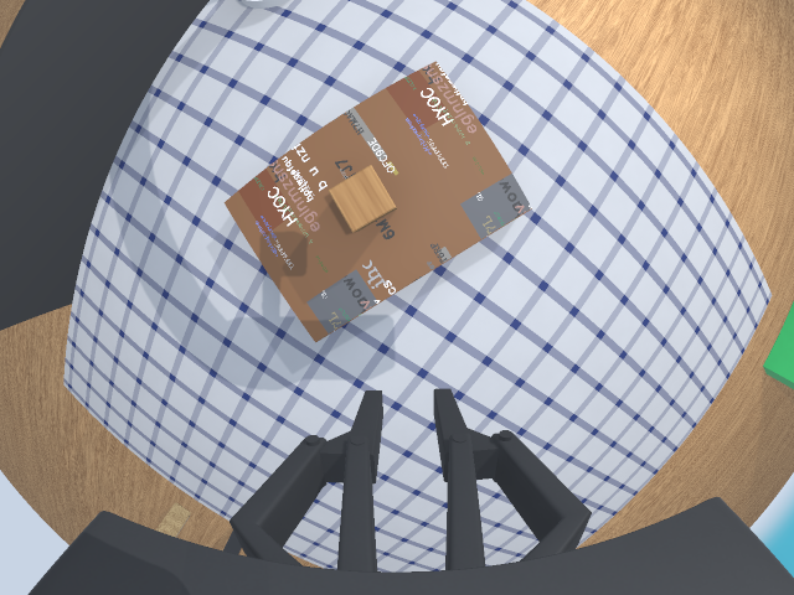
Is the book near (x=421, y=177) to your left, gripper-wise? No.
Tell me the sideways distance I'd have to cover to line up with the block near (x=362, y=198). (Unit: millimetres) 33mm to the left.
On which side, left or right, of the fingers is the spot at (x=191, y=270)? Left.
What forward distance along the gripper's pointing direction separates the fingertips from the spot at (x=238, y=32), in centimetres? About 18.3cm.
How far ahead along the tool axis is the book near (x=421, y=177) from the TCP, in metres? About 0.161m.
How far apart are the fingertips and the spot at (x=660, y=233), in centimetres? About 35.9cm.
